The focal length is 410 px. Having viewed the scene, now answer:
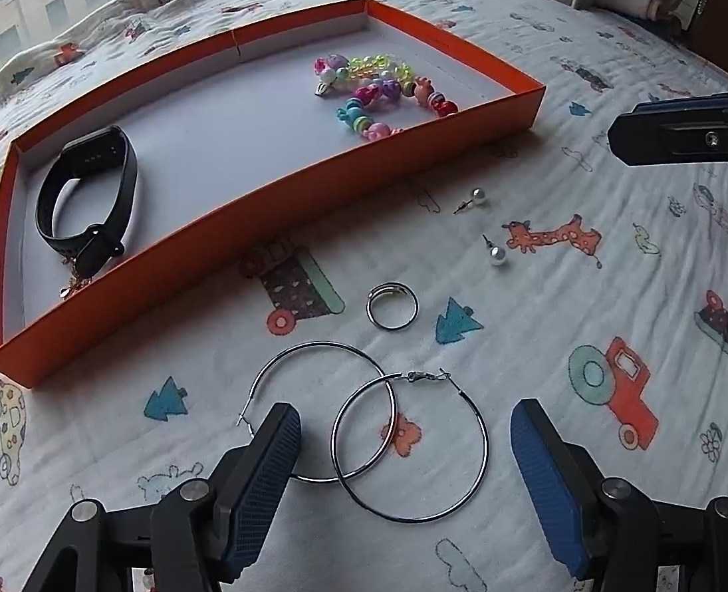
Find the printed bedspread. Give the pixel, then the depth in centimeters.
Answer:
(637,251), 16.3 centimeters

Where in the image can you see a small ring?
(392, 305)

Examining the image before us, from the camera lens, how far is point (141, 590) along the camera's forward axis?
0.310ft

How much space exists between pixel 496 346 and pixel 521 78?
16.1 centimetres

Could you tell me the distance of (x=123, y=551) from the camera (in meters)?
0.06

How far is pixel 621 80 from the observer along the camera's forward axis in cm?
26.5

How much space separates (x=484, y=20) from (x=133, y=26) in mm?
369

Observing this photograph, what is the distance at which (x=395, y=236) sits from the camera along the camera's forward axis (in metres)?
0.17

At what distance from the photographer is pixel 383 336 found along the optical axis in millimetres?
144

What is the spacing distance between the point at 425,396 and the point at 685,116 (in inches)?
5.19

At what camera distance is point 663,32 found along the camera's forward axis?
0.36 meters

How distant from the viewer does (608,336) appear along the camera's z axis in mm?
140

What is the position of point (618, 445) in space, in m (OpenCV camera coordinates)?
(0.088, 0.053, 0.116)

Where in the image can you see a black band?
(88, 201)

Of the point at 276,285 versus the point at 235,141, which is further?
the point at 235,141

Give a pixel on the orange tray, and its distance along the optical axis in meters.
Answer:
(270, 211), 0.154 meters

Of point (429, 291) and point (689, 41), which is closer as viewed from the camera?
point (429, 291)

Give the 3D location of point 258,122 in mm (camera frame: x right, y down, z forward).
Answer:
(-63, -100, 217)

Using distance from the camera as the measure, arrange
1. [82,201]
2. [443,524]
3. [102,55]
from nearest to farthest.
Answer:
1. [443,524]
2. [82,201]
3. [102,55]

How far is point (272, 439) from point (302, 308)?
0.06 m

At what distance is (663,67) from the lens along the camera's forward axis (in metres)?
0.30
